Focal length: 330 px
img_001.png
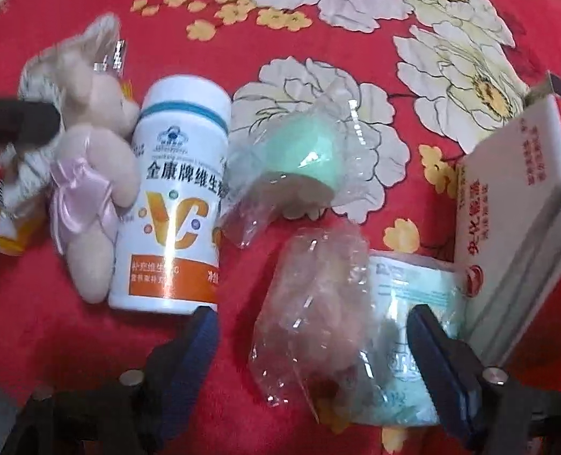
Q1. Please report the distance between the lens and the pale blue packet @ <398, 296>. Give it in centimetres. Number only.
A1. 13.2

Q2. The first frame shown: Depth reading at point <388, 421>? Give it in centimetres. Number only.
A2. 11.5

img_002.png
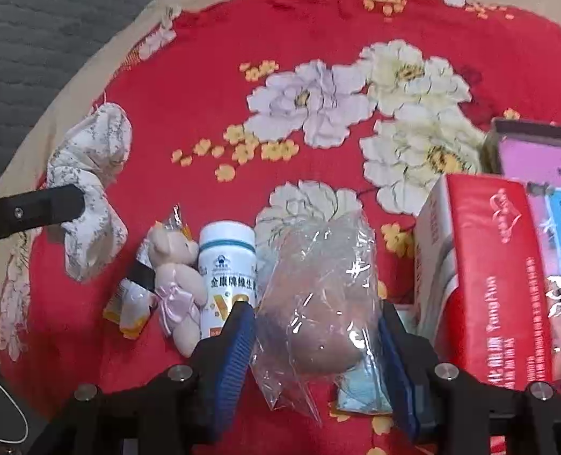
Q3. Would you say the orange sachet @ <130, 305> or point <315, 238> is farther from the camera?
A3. orange sachet @ <130, 305>

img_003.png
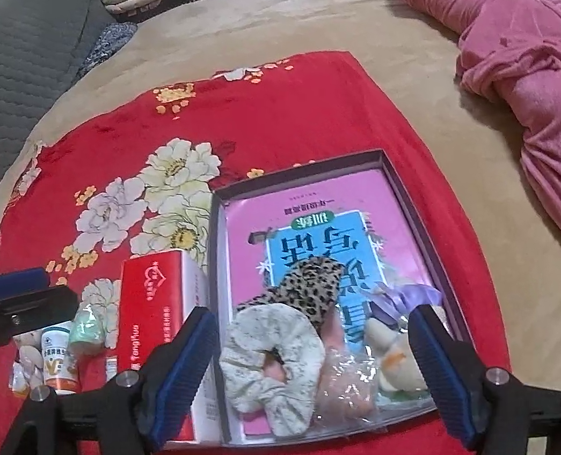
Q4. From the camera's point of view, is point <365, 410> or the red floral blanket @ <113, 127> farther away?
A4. red floral blanket @ <113, 127>

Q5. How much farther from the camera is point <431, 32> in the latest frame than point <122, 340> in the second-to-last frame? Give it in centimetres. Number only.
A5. 41.3

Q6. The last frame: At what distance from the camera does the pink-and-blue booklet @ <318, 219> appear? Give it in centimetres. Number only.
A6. 38.5

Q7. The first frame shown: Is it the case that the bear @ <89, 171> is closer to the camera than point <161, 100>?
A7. yes

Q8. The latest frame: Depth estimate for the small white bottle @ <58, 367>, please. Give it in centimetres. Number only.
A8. 30.3

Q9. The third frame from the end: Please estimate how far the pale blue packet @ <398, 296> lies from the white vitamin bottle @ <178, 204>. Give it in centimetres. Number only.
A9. 9.8

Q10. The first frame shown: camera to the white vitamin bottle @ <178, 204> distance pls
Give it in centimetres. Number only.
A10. 12.5

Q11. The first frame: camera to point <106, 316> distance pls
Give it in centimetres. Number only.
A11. 14.1

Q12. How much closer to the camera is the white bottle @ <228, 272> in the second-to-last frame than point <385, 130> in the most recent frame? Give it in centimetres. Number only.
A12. 21.0

